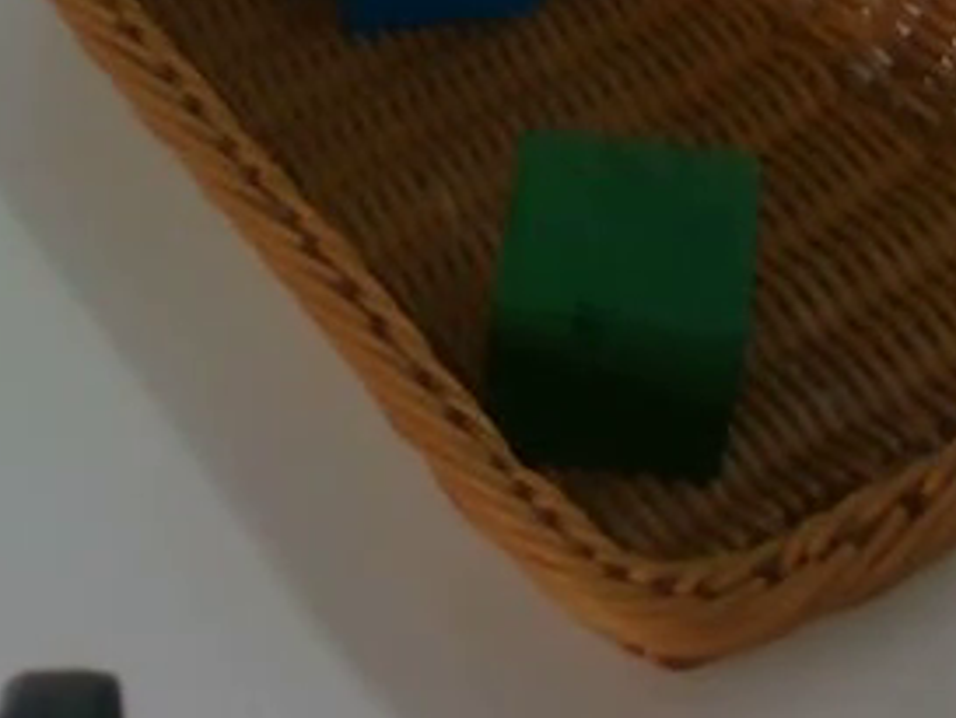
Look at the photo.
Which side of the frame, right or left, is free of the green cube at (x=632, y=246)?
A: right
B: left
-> B
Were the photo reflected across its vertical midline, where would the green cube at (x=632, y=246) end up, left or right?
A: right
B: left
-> B
